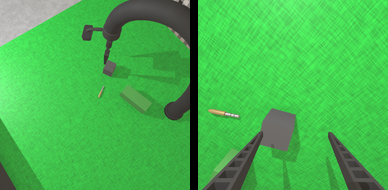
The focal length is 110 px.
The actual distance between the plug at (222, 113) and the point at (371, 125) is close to 323mm.
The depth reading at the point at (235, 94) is 234mm.
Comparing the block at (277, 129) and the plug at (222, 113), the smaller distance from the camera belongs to the block.
